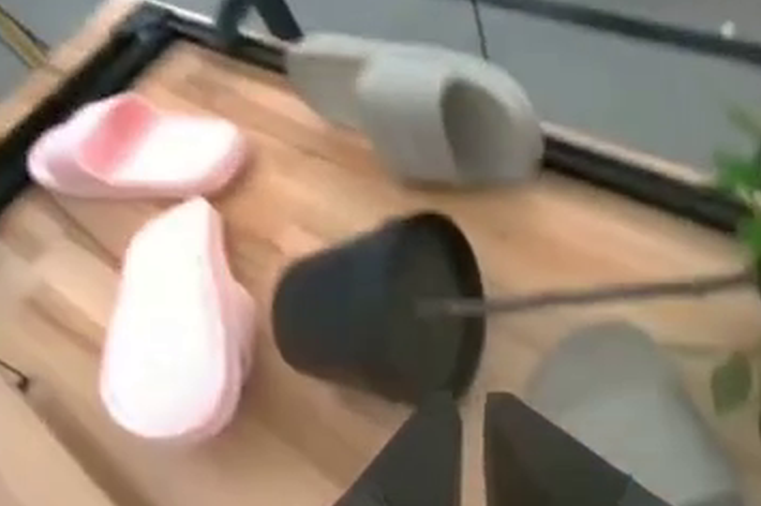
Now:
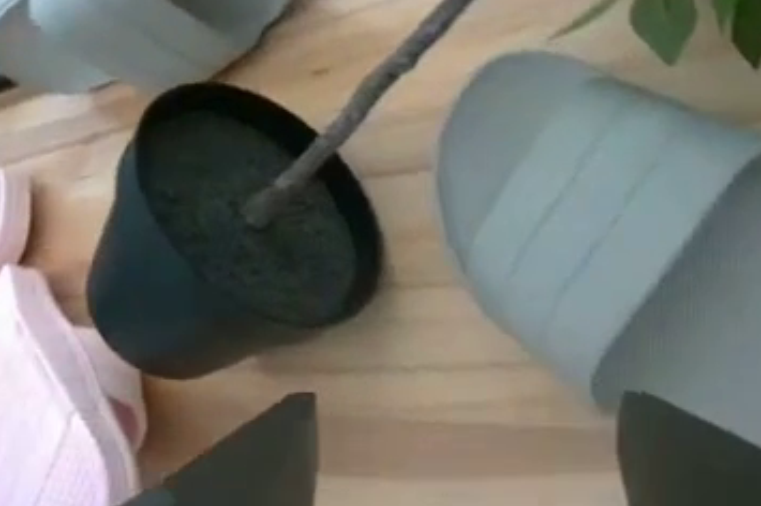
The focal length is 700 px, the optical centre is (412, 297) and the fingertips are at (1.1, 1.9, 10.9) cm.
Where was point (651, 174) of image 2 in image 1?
[672, 462]
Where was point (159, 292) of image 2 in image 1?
[346, 323]
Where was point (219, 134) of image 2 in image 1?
[433, 247]
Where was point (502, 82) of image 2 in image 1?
[619, 340]
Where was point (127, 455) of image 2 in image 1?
[234, 400]
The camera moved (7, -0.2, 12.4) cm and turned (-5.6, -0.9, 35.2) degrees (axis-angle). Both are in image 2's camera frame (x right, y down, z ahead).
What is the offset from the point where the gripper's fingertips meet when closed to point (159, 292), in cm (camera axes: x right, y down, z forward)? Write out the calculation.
Same point in image 1: (346, 323)
Lens distortion: small
Without the rotation = (346, 323) rotated by (5.6, 0.9, -35.2) degrees = (363, 289)
Shift in x = 363 - 159 = 204 px
Pixels from centre = 363 - 412 = -49 px
Depth = (focal length * move right - pixels from centre * move ahead) / shift = (700 * 7 - (-49) * 12.4) / 204 = (4900 - (-607.6)) / 204 = 5507.6 / 204 = 27.0 cm
Right of the camera = (x - centre x) * depth / focal length = (159 - 412) * 27.0 / 700 = -9.8 cm
Down from the camera = (y - centre y) * depth / focal length = (292 - 297) * 27.0 / 700 = -0.2 cm
From the fingertips = (right, down, depth) - fingertips = (-9.8, -0.2, 27.0) - (1.1, 1.9, 10.9) = (-10.9, -2.1, 16.1) cm
Between the fingers? no
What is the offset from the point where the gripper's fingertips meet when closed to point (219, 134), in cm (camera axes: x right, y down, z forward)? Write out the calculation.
Same point in image 1: (433, 247)
Lens distortion: small
Without the rotation = (433, 247) rotated by (5.6, 0.9, -35.2) degrees = (390, 175)
Shift in x = 390 - 219 = 171 px
Pixels from centre = 390 - 412 = -22 px
Depth = (focal length * move right - pixels from centre * move ahead) / shift = (700 * 7 - (-22) * 12.4) / 171 = (4900 - (-272.8)) / 171 = 5172.8 / 171 = 30.3 cm
Right of the camera = (x - centre x) * depth / focal length = (219 - 412) * 30.3 / 700 = -8.4 cm
Down from the camera = (y - centre y) * depth / focal length = (134 - 297) * 30.3 / 700 = -7.1 cm
From the fingertips = (right, down, depth) - fingertips = (-8.4, -7.1, 30.3) - (1.1, 1.9, 10.9) = (-9.5, -9.0, 19.4) cm
Between the fingers? no
